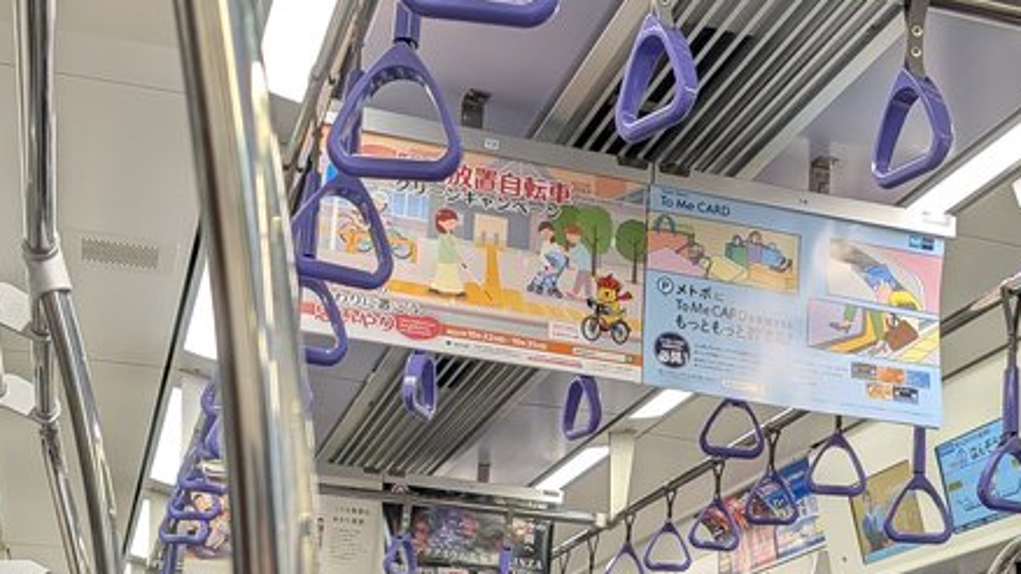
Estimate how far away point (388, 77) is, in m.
2.60
